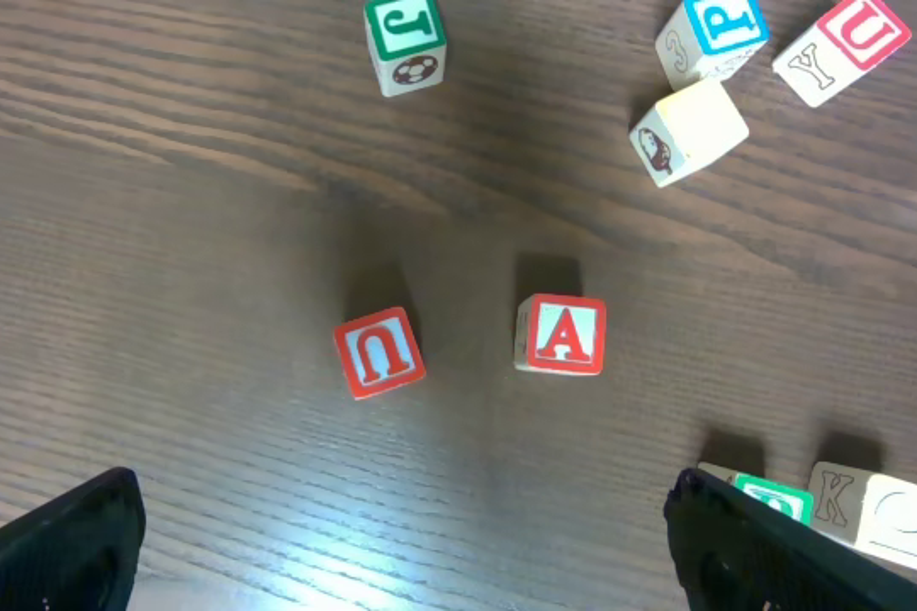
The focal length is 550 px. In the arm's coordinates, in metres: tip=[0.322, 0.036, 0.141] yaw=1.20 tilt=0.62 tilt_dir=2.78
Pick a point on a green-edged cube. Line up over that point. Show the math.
Green-edged cube: at (800, 499)
Where the gripper would land: (398, 438)
Error right in the picture ~ 0.154 m
Error up in the picture ~ -0.020 m
Picture right, in the arm's axes = (cos(yaw), sin(yaw)) = (cos(1.20), sin(1.20)) = (0.362, 0.932)
Picture up, in the arm's axes = (-sin(yaw), cos(yaw)) = (-0.932, 0.362)
Move = error right * picture right + error up * picture up = 0.154 * (0.362, 0.932) + (-0.020) * (-0.932, 0.362) = (0.074, 0.136) m
Goal = tip + move = (0.322, 0.036) + (0.074, 0.136) = (0.396, 0.172) m
Length of the move = sqrt(0.074**2 + 0.136**2) = 0.155 m
Already lined up (within 0.02 m)? 0.155 >= 0.02, so no
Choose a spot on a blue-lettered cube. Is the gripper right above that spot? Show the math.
Blue-lettered cube: at (714, 33)
Where the gripper would land: (398, 438)
Error right in the picture ~ 0.133 m
Error up in the picture ~ 0.172 m
Picture right, in the arm's axes = (cos(yaw), sin(yaw)) = (cos(1.20), sin(1.20)) = (0.362, 0.932)
Picture up, in the arm's axes = (-sin(yaw), cos(yaw)) = (-0.932, 0.362)
Move = error right * picture right + error up * picture up = 0.133 * (0.362, 0.932) + 0.172 * (-0.932, 0.362) = (-0.112, 0.186) m
Goal = tip + move = (0.322, 0.036) + (-0.112, 0.186) = (0.210, 0.222) m
Length of the move = sqrt((-0.112)**2 + 0.186**2) = 0.217 m
Lined up (within 0.02 m)? 0.217 >= 0.02, so no
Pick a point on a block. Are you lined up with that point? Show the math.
Block: at (374, 338)
Where the gripper would land: (398, 438)
Error right in the picture ~ -0.010 m
Error up in the picture ~ 0.040 m
Picture right, in the arm's axes = (cos(yaw), sin(yaw)) = (cos(1.20), sin(1.20)) = (0.362, 0.932)
Picture up, in the arm's axes = (-sin(yaw), cos(yaw)) = (-0.932, 0.362)
Move = error right * picture right + error up * picture up = -0.010 * (0.362, 0.932) + 0.040 * (-0.932, 0.362) = (-0.041, 0.005) m
Goal = tip + move = (0.322, 0.036) + (-0.041, 0.005) = (0.281, 0.041) m
Length of the move = sqrt((-0.041)**2 + 0.005**2) = 0.041 m
Lined up (within 0.02 m)? 0.041 >= 0.02, so no
